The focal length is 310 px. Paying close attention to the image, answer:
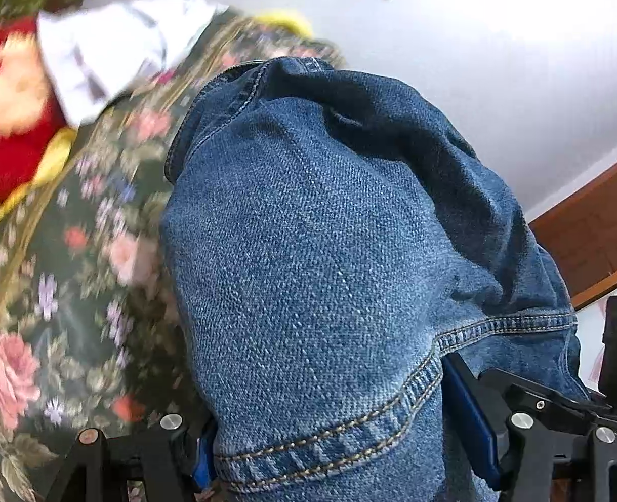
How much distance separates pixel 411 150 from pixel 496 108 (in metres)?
1.825

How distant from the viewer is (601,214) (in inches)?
60.70

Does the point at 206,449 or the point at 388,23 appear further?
the point at 388,23

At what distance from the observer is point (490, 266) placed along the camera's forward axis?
0.443ft

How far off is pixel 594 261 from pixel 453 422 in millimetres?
2485

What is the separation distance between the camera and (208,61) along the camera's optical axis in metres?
0.435

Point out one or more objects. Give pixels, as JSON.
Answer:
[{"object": "white folded cloth", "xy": [108, 48]}]

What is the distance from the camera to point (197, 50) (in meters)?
0.452

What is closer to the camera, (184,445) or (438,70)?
(184,445)

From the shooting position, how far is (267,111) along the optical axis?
0.391 ft

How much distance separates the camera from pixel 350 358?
3.00 inches

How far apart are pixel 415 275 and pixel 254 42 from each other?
63.1cm

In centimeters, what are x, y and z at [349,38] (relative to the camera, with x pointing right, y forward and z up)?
(15.5, 119.4, 99.1)

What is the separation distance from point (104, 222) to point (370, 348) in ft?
0.814

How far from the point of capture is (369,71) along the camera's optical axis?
1333 mm

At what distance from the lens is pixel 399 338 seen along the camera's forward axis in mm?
82

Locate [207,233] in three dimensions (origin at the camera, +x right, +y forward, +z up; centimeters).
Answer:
(-3.3, 9.7, 0.6)

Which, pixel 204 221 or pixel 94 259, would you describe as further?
pixel 94 259
